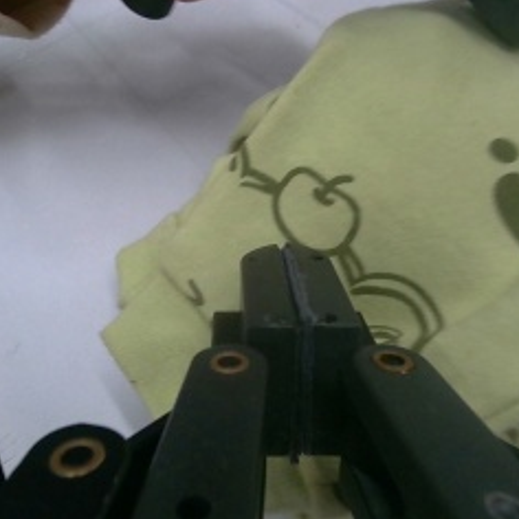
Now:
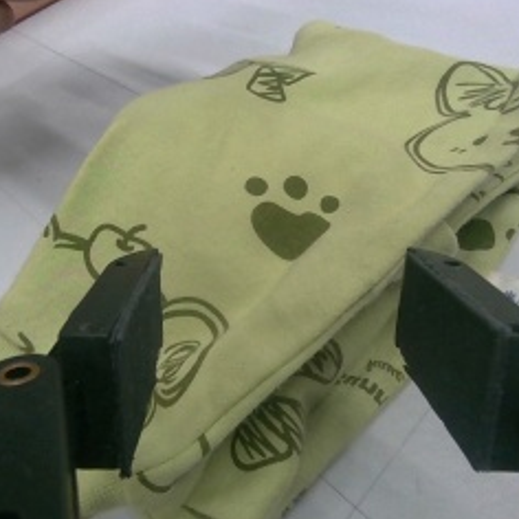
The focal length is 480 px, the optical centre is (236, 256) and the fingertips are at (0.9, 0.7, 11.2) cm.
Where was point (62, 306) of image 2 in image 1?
[240, 256]
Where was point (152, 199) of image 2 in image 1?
[366, 145]
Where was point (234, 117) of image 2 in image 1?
[478, 58]
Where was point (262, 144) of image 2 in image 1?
[514, 96]
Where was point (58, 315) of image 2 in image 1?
[235, 267]
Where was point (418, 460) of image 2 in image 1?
out of view
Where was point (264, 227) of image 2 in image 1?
[509, 205]
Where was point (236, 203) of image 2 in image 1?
[475, 168]
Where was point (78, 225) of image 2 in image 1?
[270, 162]
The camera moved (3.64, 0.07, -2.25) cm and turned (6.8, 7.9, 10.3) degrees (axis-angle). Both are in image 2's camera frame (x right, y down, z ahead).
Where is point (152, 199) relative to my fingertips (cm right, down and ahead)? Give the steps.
Same point in image 1: (366, 145)
Lens distortion: small
With the camera's turn undone = (366, 145) rotated by (-6.8, -7.9, -10.3) degrees = (280, 191)
Shift in x = 280 - 152 = 128 px
Pixels from centre = 280 - 236 = 44 px
Depth = (focal length * move right - pixels from centre * move ahead) / shift = (480 * 3.64 - 44 * (-2.25)) / 128 = (1747.2 - (-99)) / 128 = 1846.2 / 128 = 14.4 cm
Right of the camera = (x - centre x) * depth / focal length = (152 - 236) * 14.4 / 480 = -2.5 cm
Down from the camera = (y - centre y) * depth / focal length = (199 - 256) * 14.4 / 480 = -1.7 cm
Offset = (right, down, depth) - fingertips = (-2.5, -1.7, 14.4) - (0.9, 0.7, 11.2) = (-3.4, -2.4, 3.2) cm
Between the fingers? no
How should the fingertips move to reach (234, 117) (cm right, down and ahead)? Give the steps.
Same point in image 1: (478, 58)
Lens distortion: small
With the camera's turn undone = (478, 58) rotated by (-6.8, -7.9, -10.3) degrees = (362, 100)
Shift in x = 362 - 234 = 128 px
Pixels from centre = 362 - 236 = 126 px
Depth = (focal length * move right - pixels from centre * move ahead) / shift = (480 * 3.64 - 126 * (-2.25)) / 128 = (1747.2 - (-283.5)) / 128 = 2030.7 / 128 = 15.9 cm
Right of the camera = (x - centre x) * depth / focal length = (234 - 236) * 15.9 / 480 = -0.1 cm
Down from the camera = (y - centre y) * depth / focal length = (117 - 256) * 15.9 / 480 = -4.6 cm
Offset = (right, down, depth) - fingertips = (-0.1, -4.6, 15.9) - (0.9, 0.7, 11.2) = (-1.0, -5.3, 4.7) cm
Between the fingers? no
